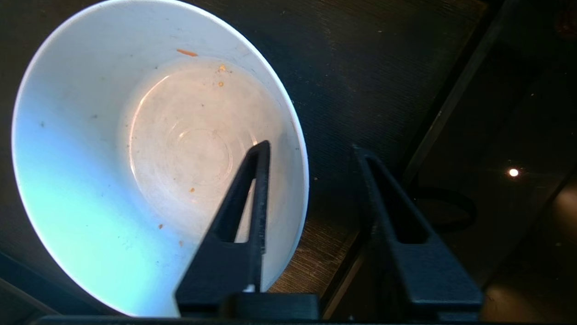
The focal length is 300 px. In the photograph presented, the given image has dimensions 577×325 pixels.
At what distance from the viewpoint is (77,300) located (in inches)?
7.55

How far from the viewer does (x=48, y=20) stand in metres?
0.166

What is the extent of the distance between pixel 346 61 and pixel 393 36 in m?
0.023

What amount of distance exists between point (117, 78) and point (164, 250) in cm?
8.6

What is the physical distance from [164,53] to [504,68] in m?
0.152

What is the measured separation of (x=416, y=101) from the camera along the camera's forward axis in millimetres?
140

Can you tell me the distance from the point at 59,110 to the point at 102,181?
0.123 feet

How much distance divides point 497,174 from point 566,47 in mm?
59

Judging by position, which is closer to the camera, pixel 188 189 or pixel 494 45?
pixel 494 45

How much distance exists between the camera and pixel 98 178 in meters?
0.145

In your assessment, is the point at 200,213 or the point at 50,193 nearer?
the point at 50,193

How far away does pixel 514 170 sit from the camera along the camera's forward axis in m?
0.136

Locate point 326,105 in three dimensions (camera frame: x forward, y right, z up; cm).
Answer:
(14.9, 1.9, 2.8)

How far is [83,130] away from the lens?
0.456ft

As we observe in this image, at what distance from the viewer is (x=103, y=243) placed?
135 millimetres

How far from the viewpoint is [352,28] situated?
13.9cm

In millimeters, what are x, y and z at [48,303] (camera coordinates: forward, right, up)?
(186, -151, -89)

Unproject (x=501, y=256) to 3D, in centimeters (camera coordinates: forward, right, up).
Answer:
(14.3, 10.3, -4.6)

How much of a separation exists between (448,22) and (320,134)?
0.247 ft

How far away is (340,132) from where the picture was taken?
0.491ft
